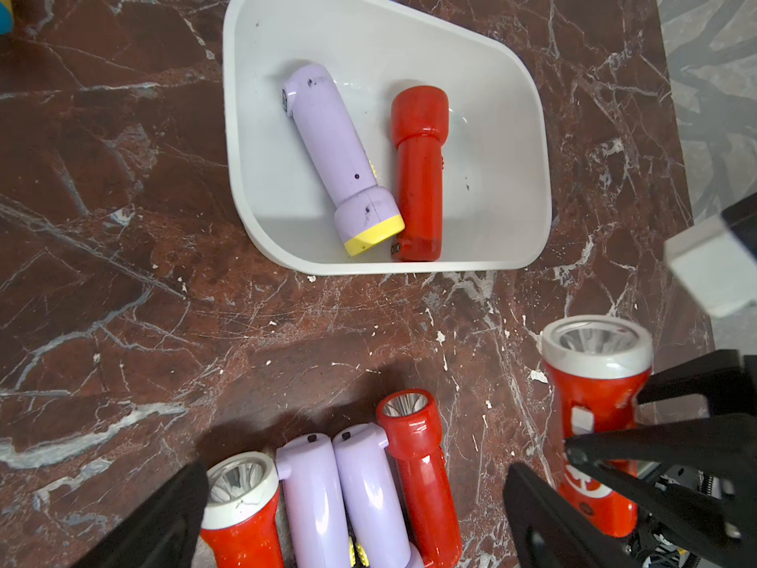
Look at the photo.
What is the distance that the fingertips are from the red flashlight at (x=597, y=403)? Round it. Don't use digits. fifteen centimetres
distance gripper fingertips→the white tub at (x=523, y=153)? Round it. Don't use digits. twenty-eight centimetres
